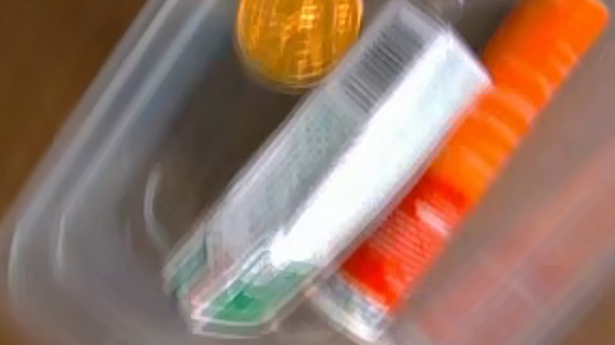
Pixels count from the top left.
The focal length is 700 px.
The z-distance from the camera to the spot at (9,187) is 28.5 cm.
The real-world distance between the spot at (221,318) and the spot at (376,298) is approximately 5.7 cm.
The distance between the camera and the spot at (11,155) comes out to 28.4 cm.
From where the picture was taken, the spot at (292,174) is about 22.7 cm away.
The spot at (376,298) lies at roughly 25.5 cm from the camera.
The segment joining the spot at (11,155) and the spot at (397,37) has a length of 16.7 cm.
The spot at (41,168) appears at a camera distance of 28.5 cm.
